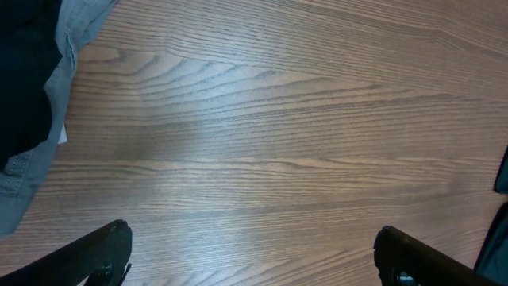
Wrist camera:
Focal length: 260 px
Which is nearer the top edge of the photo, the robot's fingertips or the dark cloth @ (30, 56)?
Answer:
The dark cloth @ (30, 56) is nearer the top of the photo than the robot's fingertips.
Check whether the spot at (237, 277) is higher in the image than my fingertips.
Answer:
No.
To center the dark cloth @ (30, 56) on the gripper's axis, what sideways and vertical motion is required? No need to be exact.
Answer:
It's 6 in to the left and 2 in up in the gripper's frame.
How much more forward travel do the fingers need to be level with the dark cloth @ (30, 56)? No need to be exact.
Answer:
Looks like 4 in.
